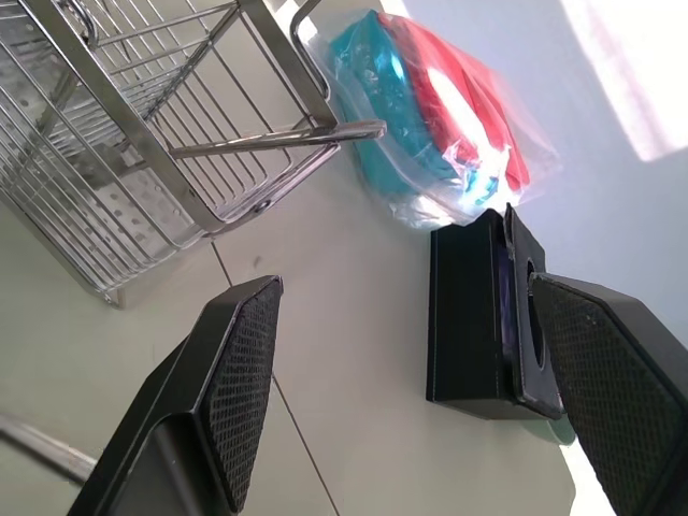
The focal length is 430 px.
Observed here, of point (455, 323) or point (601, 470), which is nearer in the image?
point (601, 470)

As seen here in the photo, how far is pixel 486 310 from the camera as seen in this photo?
402mm

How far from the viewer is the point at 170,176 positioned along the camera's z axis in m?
0.14

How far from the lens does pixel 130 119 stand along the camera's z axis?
12.6 centimetres

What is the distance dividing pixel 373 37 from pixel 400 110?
0.07m

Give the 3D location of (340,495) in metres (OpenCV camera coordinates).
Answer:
(-0.001, 0.175, 0.311)

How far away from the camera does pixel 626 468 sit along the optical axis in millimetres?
66

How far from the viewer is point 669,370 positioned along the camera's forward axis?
0.196 feet

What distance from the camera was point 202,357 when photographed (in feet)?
0.21

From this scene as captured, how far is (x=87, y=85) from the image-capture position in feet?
0.39

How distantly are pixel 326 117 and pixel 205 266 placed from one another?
141 millimetres

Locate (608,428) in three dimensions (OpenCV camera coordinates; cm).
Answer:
(4.4, 2.8, 7.0)

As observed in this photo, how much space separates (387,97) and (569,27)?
43.1 centimetres

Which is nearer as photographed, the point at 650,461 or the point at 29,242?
the point at 650,461

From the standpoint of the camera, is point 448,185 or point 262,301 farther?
point 448,185

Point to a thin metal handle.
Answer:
(283, 139)

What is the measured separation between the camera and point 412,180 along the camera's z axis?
40.5cm

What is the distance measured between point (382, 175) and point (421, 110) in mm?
70
